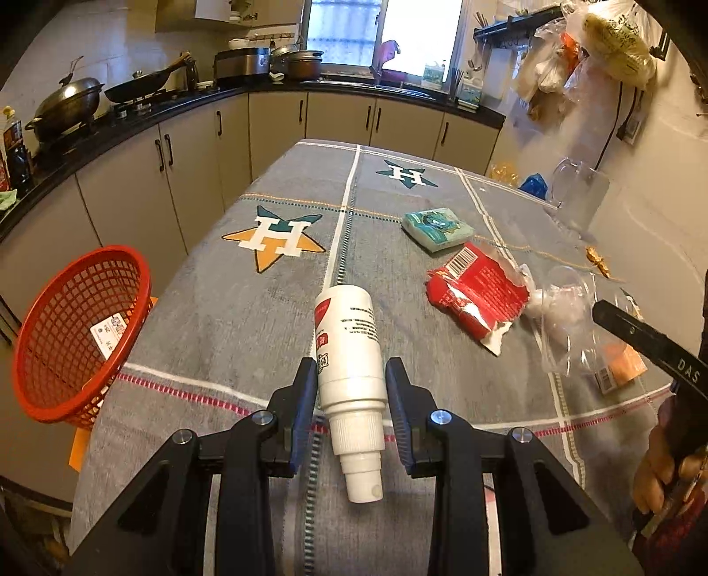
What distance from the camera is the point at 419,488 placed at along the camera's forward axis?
0.124 metres

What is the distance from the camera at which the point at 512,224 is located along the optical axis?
37.1cm

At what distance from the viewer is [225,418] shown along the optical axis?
0.135 meters

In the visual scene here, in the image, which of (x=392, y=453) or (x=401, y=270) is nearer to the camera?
(x=392, y=453)

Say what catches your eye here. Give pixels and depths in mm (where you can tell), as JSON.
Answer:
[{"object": "green tissue pack", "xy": [436, 228], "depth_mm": 272}, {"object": "red mesh basket", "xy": [75, 337]}, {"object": "grey star-patterned tablecloth", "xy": [248, 319], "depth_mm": 187}, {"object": "cup", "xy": [569, 328], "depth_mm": 191}, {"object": "red snack wrapper", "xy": [478, 293], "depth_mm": 235}, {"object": "white plastic bottle", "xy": [350, 355], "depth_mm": 110}]

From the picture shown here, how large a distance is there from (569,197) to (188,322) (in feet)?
2.107

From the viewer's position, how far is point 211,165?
1069mm

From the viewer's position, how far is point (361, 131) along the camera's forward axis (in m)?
1.287

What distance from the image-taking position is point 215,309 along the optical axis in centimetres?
18.7

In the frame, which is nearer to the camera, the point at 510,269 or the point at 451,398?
the point at 451,398

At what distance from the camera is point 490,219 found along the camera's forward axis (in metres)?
0.364

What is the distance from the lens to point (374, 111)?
1198mm

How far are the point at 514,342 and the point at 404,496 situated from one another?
0.163 meters

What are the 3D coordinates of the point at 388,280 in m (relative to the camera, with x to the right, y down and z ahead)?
(0.032, -0.013, 0.238)

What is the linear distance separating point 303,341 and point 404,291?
0.098 metres

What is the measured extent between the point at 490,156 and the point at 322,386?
5.360 ft

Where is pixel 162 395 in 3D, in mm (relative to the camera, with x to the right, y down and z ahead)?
(-122, 65, 134)
